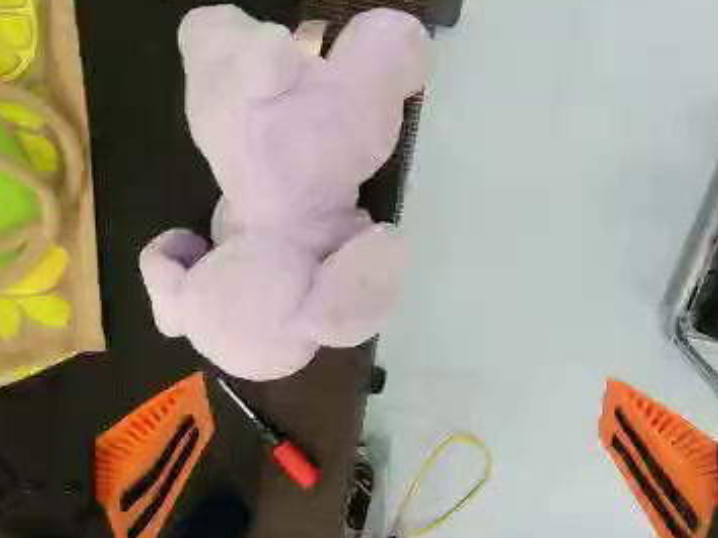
Operator: Is the red-handled screwdriver @ (280,441) at less than 30 cm from the camera?
Robot: no
Operator: Is the lilac plush toy @ (276,175) at less than 40 cm from the camera?
Robot: yes
Operator: Is pixel (313,283) at less than 21 cm from the camera?
Robot: no
Operator: Is pixel (268,147) at less than 20 cm from the camera?
Robot: no
Operator: Is pixel (315,358) at less than 69 cm from the camera?
Robot: yes
